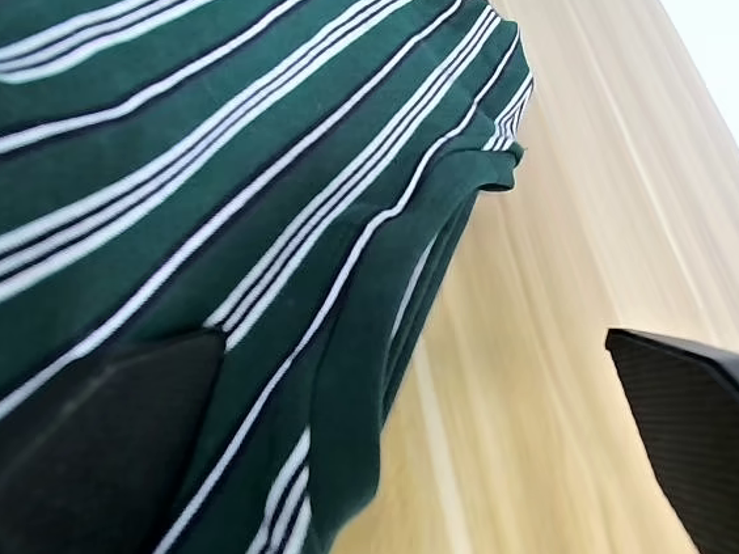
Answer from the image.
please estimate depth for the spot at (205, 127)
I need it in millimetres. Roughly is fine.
roughly 130 mm

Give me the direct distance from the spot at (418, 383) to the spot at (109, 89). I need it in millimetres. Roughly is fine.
roughly 126 mm

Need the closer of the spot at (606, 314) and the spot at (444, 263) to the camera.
the spot at (444, 263)

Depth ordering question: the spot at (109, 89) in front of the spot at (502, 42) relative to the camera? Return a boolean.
true

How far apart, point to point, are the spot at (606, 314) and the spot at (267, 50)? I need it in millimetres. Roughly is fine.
roughly 208 mm

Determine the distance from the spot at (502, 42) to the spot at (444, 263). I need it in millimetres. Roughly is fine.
roughly 168 mm

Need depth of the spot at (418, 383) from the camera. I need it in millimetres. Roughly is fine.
roughly 133 mm

